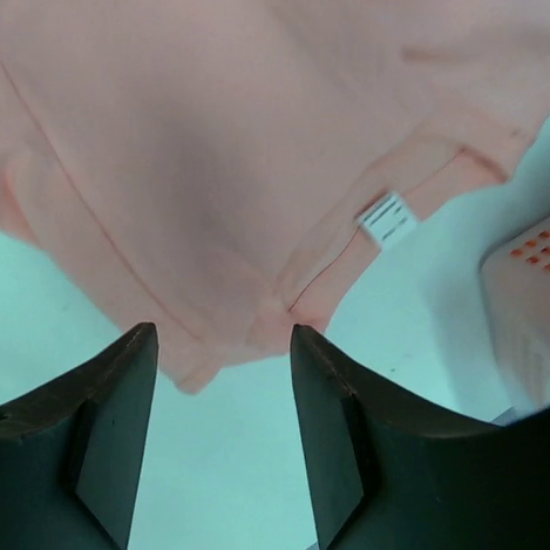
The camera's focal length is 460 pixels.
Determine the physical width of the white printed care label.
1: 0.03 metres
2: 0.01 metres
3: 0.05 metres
1

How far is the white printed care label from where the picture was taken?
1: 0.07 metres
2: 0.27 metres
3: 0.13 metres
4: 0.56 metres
2

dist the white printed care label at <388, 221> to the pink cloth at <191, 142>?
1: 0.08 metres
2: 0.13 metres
2

